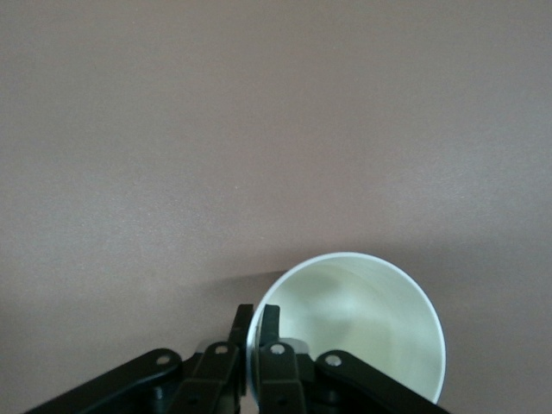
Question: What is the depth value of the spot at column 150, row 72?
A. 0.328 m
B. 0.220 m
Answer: B

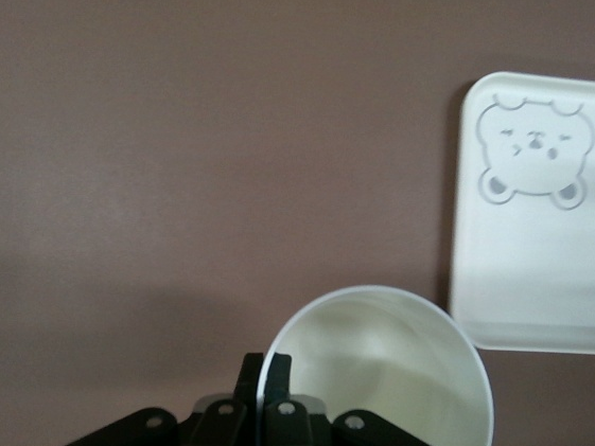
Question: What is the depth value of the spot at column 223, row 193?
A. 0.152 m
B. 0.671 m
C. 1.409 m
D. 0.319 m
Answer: D

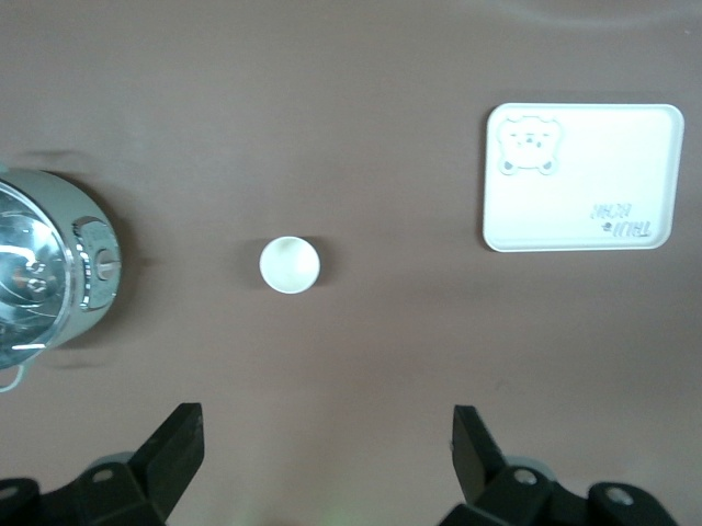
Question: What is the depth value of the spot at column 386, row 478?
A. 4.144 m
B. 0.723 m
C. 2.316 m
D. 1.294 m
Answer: B

